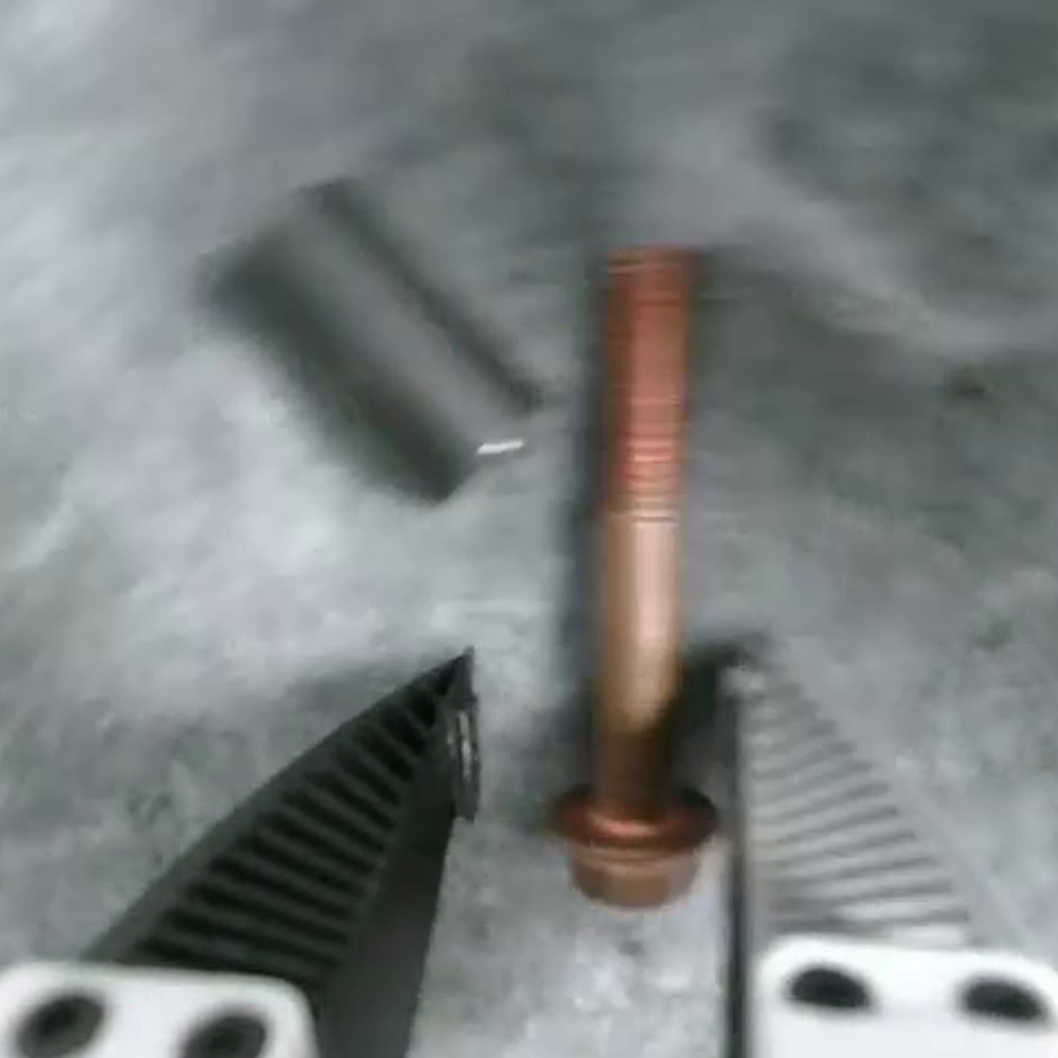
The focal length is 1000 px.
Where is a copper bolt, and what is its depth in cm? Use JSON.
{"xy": [633, 829], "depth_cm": 11.9}
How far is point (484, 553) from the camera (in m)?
0.122
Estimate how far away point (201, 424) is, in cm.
12.4
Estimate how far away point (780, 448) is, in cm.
11.4
